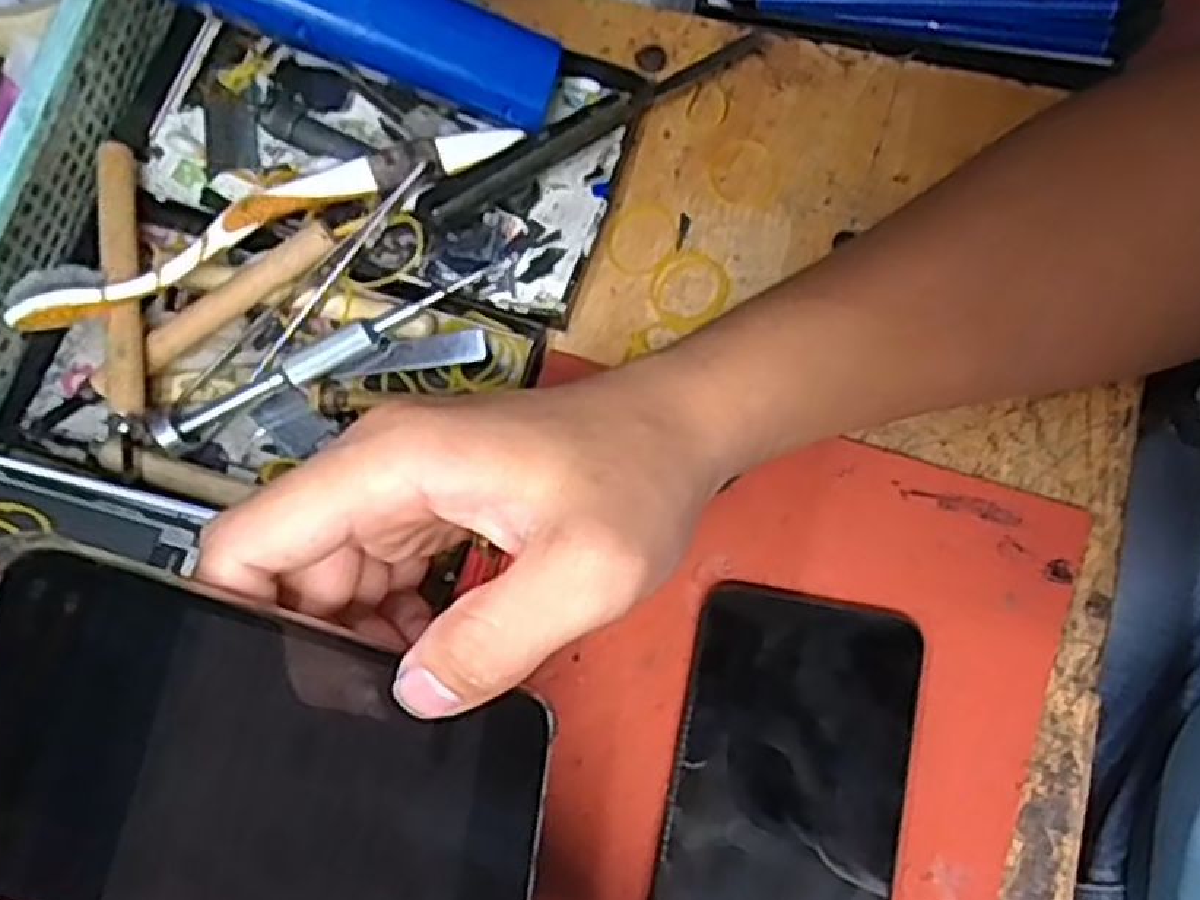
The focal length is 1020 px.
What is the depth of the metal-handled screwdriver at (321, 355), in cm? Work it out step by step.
Opposite edges: (149, 435), (516, 274)
Physical span across the line of sight ≈ 14.1 cm
Span in the image = √((516 - 149)² + (435 - 274)²) = 401 px
Distance from the camera = focal length × physical span / span in the image = 1020 × 14.1 / 401 = 35.9 cm
